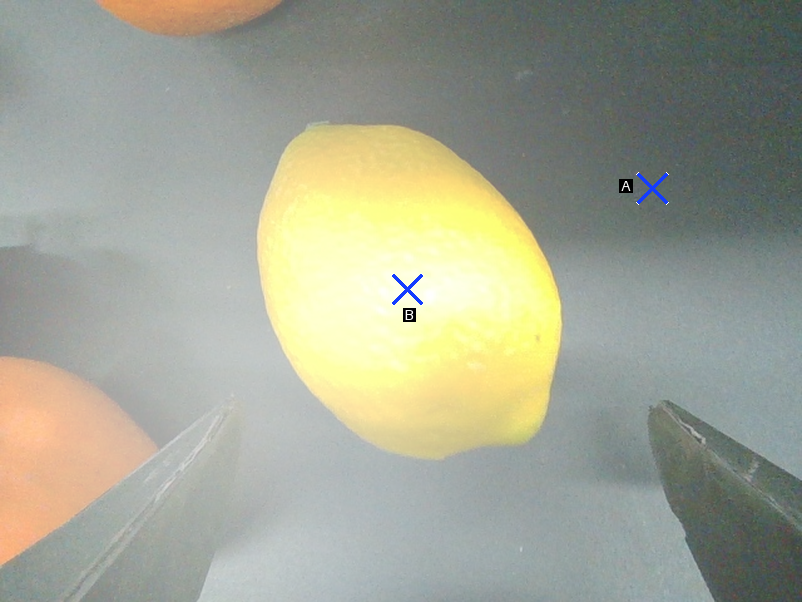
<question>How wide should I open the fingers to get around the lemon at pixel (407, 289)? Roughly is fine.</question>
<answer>I'd put it at 0.06 metres.</answer>
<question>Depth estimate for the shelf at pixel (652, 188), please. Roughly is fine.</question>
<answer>It's roughly 0.14 metres from the lens.</answer>
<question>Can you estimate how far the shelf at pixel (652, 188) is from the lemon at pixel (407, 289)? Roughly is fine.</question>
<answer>It's about 0.09 metres.</answer>
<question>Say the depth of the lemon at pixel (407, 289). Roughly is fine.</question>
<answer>Roughly 0.09 metres from the viewpoint.</answer>
